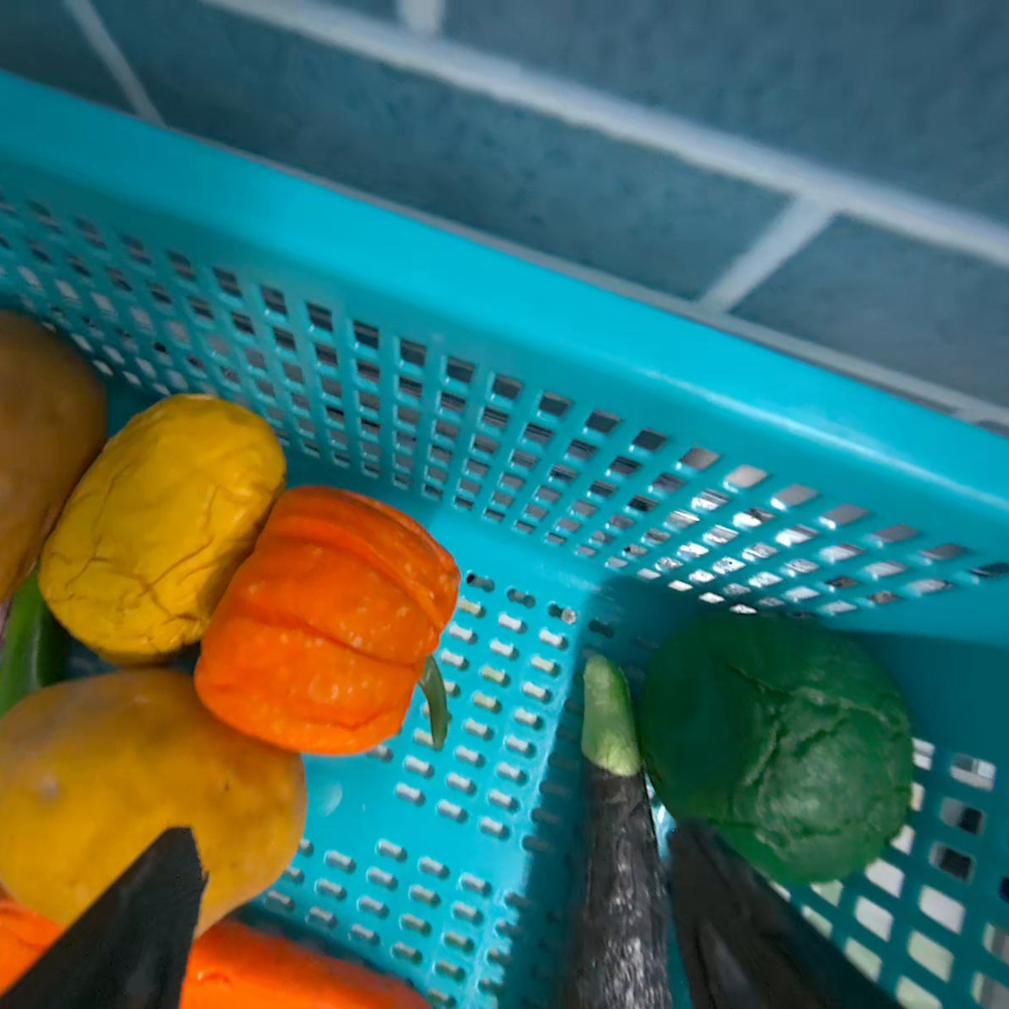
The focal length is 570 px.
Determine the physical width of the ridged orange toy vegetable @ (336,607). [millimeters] 53
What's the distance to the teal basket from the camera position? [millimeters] 132
